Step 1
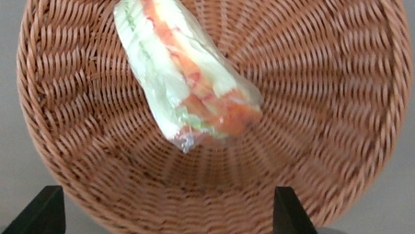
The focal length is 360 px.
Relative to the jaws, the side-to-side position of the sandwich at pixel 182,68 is 3 mm to the right.
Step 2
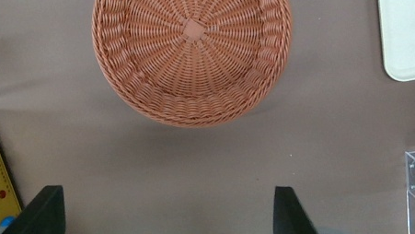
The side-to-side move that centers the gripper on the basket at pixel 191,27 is 4 mm to the right.
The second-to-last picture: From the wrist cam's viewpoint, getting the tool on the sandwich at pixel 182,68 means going up.
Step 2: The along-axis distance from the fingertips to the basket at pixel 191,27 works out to 415 mm.
